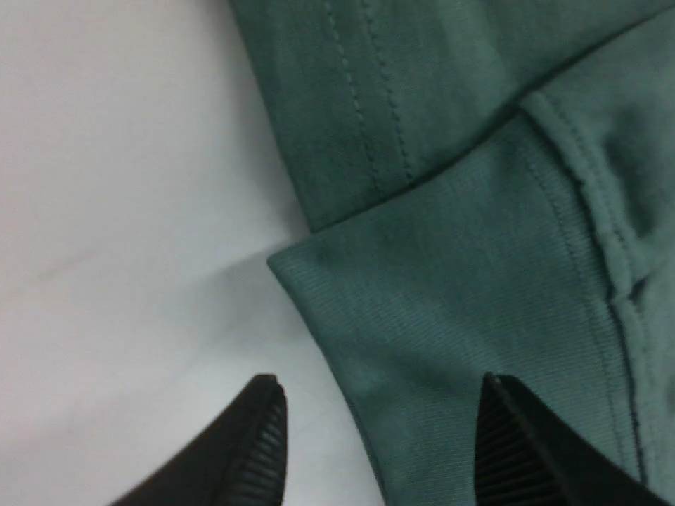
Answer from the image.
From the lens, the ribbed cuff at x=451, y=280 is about one hundred twenty-two millimetres away.
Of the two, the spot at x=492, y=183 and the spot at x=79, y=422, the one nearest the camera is the spot at x=492, y=183.
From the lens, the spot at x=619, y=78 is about one hundred fifteen millimetres away.
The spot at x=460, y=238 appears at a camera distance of one hundred twenty millimetres.
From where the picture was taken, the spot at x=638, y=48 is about one hundred sixteen millimetres away.
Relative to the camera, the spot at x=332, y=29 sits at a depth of one hundred twelve millimetres.
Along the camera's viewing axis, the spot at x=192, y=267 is one hundred twenty-eight millimetres out.
